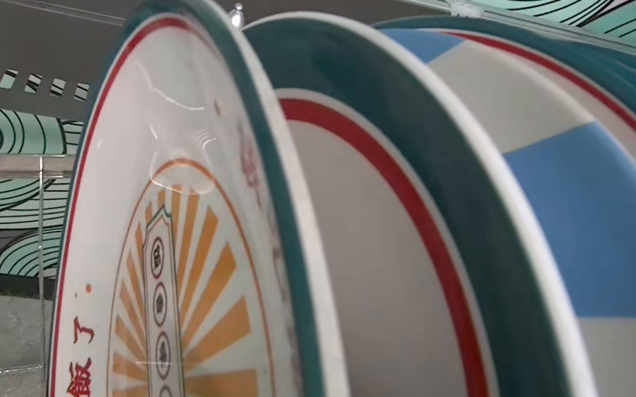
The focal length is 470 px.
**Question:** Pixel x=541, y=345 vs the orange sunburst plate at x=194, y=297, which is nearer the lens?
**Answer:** Pixel x=541, y=345 is closest.

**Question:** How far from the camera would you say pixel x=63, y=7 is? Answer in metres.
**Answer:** 0.304m or so.

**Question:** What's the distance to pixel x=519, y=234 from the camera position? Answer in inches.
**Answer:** Roughly 3.1in.

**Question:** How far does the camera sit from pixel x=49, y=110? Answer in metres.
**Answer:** It's 0.227m away.

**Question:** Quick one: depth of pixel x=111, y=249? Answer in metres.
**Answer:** Somewhere near 0.163m.

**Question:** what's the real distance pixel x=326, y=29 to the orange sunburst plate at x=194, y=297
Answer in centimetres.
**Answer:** Looks like 7.1cm.

